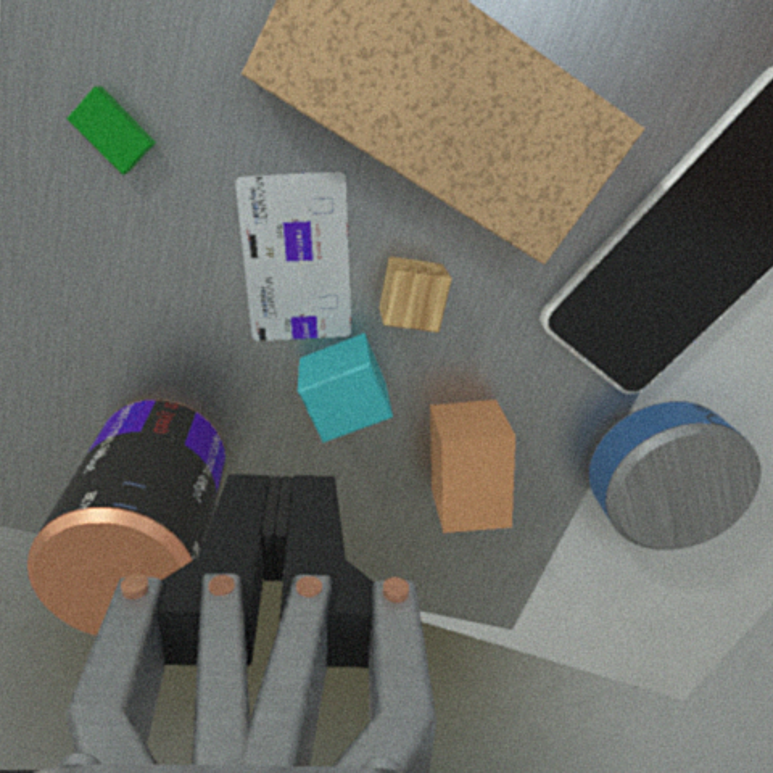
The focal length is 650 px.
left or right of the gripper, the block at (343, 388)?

Right.

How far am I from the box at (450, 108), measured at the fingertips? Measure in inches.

8.0 in.

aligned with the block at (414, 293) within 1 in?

Nope.

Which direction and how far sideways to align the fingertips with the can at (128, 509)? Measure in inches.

Left: 3.0 in.

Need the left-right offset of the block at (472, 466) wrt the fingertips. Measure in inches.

Right: 3.4 in.

